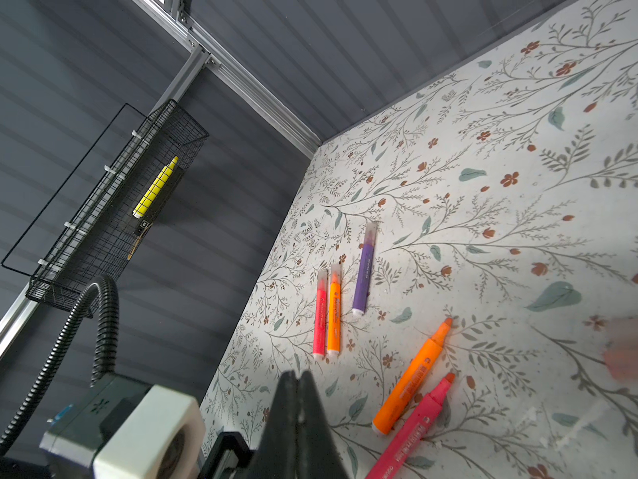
> What move do the gripper fingers need, in their own frame, to reach the bare pink pen at (412, 431)? (in centimetres) Write numbers in words.
Nine centimetres right; fifteen centimetres down; seven centimetres forward
> does the gripper need to shift right to line up with the bare orange pen at (414, 378)
Return a boolean.
True
> How far forward is the bare orange pen at (414, 378), measured from the fingertips along where the gripper points? (in centimetres) Write numbers in words.
Eleven centimetres
